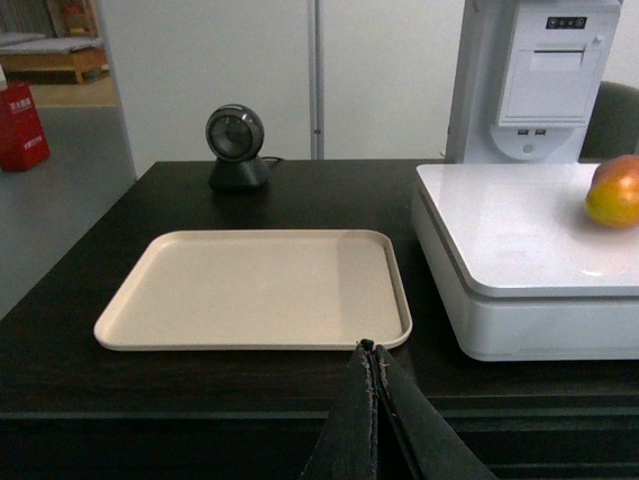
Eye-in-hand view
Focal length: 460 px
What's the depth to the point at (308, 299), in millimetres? Roughly 481 mm from the viewpoint.
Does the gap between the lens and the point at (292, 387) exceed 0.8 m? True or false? False
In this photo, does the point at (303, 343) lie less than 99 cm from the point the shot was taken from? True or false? True
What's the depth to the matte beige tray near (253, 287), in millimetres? 507 mm, roughly.
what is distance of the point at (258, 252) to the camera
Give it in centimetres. Roughly 57.1 cm.
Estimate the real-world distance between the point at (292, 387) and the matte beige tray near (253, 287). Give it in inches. Straight line: 6.1 in.
